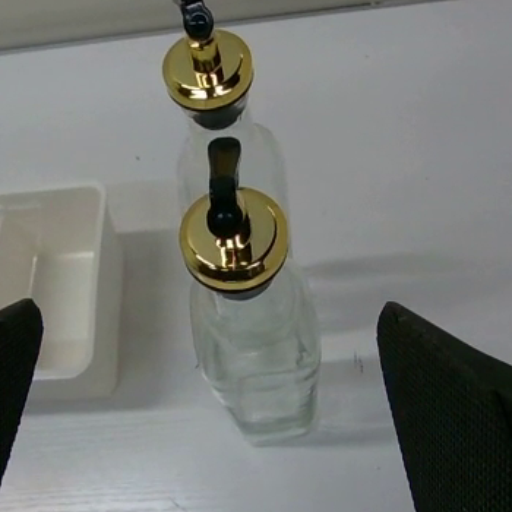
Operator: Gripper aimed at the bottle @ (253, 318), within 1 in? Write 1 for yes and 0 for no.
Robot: 0
